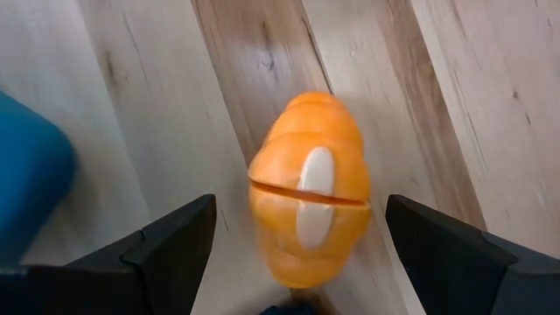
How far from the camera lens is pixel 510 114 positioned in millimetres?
119

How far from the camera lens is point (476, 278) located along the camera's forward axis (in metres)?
0.065

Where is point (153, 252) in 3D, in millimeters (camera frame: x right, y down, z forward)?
(-29, 21, 63)

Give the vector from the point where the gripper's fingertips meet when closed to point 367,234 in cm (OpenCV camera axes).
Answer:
(2.5, 1.2, 0.7)

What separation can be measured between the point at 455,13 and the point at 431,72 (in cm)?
2.8

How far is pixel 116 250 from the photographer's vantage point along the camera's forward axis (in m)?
0.063

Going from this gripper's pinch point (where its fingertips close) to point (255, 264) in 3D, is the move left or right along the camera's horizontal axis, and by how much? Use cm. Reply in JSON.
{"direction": "left", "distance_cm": 2.1}

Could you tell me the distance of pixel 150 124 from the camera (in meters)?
0.116

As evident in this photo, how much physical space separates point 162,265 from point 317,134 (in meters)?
0.056

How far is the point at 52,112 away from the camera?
116mm

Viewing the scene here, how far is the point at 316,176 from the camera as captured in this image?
0.277 ft

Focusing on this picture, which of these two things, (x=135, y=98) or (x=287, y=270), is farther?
(x=135, y=98)

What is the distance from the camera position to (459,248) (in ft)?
0.230

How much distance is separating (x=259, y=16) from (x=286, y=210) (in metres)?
0.082

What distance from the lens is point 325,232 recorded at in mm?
85

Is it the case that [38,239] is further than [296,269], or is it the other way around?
[38,239]

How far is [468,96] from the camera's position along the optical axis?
0.389 feet

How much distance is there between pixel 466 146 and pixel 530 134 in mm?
28

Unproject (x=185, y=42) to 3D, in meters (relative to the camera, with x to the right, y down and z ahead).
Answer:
(-0.040, -0.048, 0.116)

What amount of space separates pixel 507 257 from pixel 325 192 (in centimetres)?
4.4

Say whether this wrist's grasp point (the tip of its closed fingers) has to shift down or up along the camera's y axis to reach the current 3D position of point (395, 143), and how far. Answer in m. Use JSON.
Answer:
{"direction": "up", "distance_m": 0.026}

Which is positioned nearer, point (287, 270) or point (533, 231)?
point (287, 270)

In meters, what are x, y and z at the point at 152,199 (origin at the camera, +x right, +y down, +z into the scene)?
(-0.053, 0.016, 0.115)

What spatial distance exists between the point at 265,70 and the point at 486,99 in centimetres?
9.4

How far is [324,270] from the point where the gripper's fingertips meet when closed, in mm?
25
